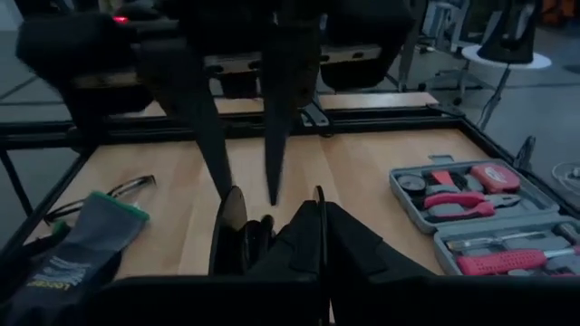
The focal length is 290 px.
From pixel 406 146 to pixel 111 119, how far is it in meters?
0.573

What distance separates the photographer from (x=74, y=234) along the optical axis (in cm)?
32.8

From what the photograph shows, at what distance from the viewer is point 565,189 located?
1.598 m

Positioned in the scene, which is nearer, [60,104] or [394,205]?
[394,205]

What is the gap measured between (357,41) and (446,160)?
0.381m

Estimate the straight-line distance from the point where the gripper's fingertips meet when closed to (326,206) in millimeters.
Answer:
11

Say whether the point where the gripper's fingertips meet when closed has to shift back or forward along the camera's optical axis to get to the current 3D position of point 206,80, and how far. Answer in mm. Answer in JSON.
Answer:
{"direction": "forward", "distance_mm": 42}

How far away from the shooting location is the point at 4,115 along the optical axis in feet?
7.257

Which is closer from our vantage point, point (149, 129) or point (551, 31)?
point (149, 129)

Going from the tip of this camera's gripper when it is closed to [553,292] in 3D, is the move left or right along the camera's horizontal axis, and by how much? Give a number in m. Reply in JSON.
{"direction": "right", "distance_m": 0.020}

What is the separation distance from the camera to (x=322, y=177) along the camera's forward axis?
0.472 meters

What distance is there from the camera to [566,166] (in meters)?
1.772

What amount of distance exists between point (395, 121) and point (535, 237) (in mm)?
305

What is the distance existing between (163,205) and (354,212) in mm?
272

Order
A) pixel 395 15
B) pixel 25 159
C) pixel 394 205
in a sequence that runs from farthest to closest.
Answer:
pixel 25 159 → pixel 394 205 → pixel 395 15

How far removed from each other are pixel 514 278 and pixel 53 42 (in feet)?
0.609

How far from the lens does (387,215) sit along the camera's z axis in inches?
15.95

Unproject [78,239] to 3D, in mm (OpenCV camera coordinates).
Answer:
(-241, 84, 327)

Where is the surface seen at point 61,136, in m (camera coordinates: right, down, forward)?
(-0.428, -0.052, 0.538)

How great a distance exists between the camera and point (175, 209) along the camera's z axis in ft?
1.353

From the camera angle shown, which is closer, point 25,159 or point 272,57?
point 272,57

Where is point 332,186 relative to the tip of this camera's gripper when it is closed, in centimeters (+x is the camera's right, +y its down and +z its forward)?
(5.0, 1.5, 34.6)

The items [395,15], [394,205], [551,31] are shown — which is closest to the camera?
[395,15]

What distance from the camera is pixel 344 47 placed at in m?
0.167

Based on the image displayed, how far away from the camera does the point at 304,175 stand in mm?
475

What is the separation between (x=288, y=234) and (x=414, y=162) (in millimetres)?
478

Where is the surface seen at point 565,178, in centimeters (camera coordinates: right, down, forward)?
(157.4, 8.3, 167.7)
